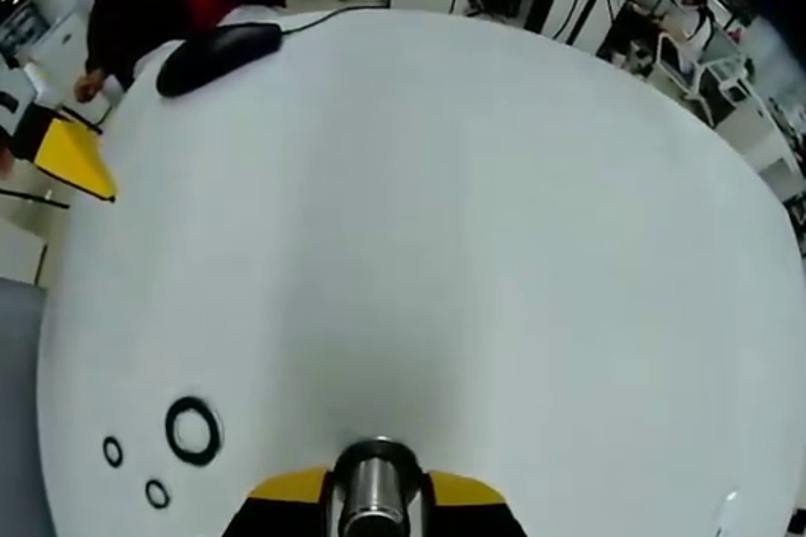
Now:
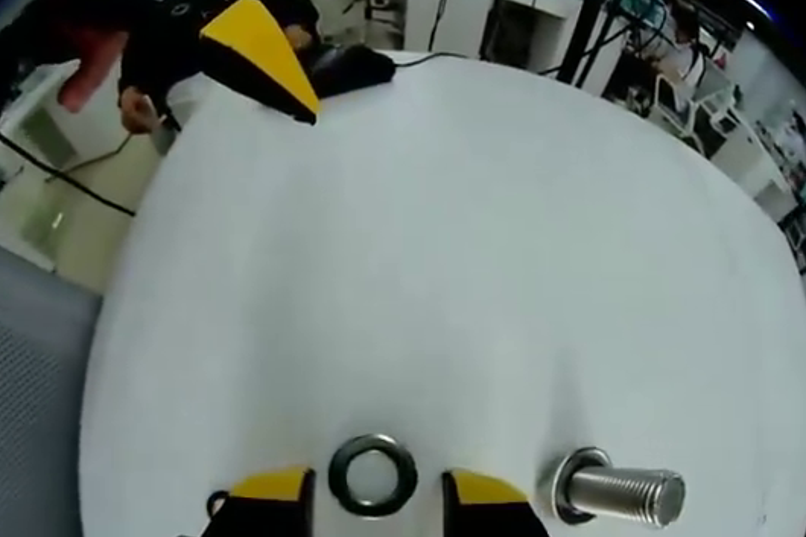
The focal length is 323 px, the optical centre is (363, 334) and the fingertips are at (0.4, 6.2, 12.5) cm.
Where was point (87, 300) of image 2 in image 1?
[37, 292]
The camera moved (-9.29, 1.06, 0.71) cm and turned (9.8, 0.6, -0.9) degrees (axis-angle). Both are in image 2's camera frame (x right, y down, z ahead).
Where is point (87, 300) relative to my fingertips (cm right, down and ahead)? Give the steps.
Same point in image 1: (37, 292)
Lens distortion: too large to triangulate
Depth: about 14.8 cm
Right of the camera: about -17.5 cm
Down from the camera: about -2.1 cm
From the fingertips = (right, down, depth) - fingertips = (-17.5, -2.1, 14.8) - (0.4, 6.2, 12.5) = (-17.9, -8.3, 2.3) cm
Would the fingertips close on that exact spot? no
